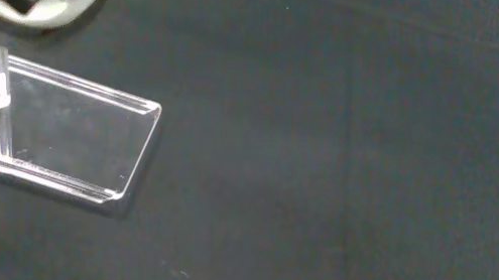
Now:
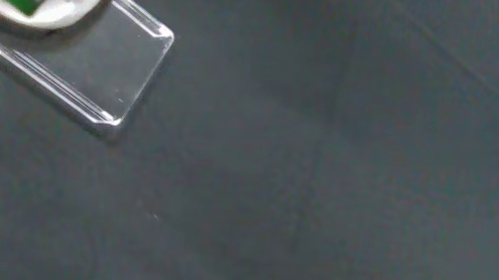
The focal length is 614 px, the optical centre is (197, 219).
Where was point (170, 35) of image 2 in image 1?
[158, 107]
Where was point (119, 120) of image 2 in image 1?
[122, 192]
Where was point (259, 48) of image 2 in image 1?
[252, 93]
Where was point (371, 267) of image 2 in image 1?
[443, 263]
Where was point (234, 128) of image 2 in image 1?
[245, 169]
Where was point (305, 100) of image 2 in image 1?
[315, 124]
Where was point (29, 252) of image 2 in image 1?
out of view
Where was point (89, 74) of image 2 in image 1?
[85, 162]
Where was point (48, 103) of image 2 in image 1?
[51, 198]
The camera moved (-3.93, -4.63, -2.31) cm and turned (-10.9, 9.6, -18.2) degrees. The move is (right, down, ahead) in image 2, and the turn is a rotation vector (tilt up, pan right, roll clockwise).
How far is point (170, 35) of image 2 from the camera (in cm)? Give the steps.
Match in image 1: (158, 107)
Lens distortion: small
With the camera's turn undone = (158, 107) rotated by (10.9, -9.6, 18.2) degrees = (109, -46)
Parallax in y = -46 - 35 = -81 px
Pixels from centre = -46 - 219 = -265 px
Depth = (focal length · move down - pixels from centre · move ahead) / parallax = (614 · (-4.63) - (-265) · (-2.31)) / (-81) = (-2842.82 - 612.15) / (-81) = -3454.97 / (-81) = 42.7 cm
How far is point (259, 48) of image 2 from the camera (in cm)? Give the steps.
Match in image 1: (252, 93)
Lens distortion: small
With the camera's turn undone = (252, 93) rotated by (10.9, -9.6, 18.2) degrees = (208, -23)
Parallax in y = -23 - 48 = -71 px
Pixels from centre = -23 - 219 = -242 px
Depth = (focal length · move down - pixels from centre · move ahead) / parallax = (614 · (-4.63) - (-242) · (-2.31)) / (-71) = (-2842.82 - 559.02) / (-71) = -3401.84 / (-71) = 47.9 cm
